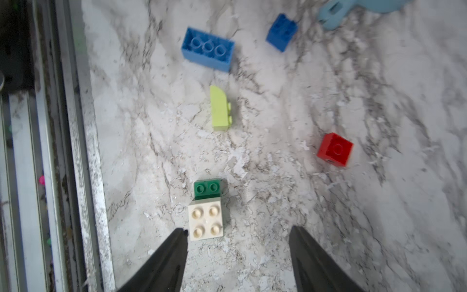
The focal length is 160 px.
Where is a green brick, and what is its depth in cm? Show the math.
Pixel: (206, 187)
Opposite edges: (194, 190), (220, 188)
Span in pixels = sqrt((220 - 194)^2 + (190 - 188)^2) = 26 px
True span: about 3.1 cm
Distance = focal length * true span / span in pixels = 160 * 3.1 / 26 = 19.1 cm
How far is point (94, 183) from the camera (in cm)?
22.3
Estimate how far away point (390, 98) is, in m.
0.25
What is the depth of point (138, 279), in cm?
6.3
